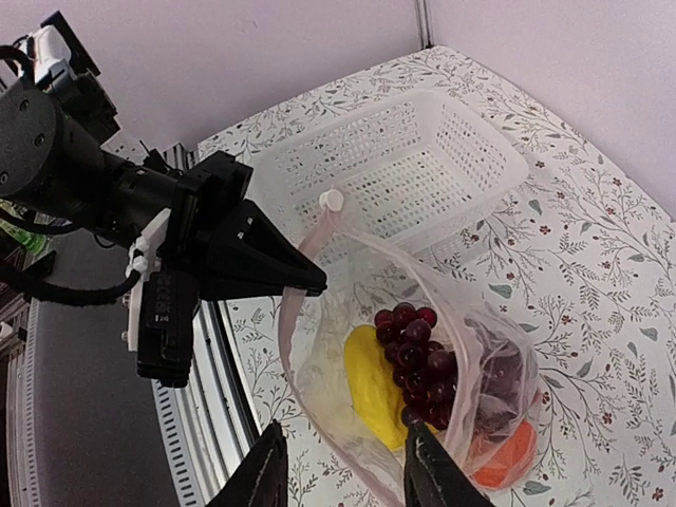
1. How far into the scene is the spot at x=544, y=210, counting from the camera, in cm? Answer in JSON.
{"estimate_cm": 48.8}
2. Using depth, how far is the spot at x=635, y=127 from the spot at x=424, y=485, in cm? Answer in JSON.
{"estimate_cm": 65.5}
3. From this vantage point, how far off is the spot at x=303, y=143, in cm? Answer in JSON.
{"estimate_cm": 55.0}
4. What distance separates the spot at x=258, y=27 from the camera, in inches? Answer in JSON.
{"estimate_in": 27.9}
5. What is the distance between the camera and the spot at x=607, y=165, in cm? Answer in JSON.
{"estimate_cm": 50.6}
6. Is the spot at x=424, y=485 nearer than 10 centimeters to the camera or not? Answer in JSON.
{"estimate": true}
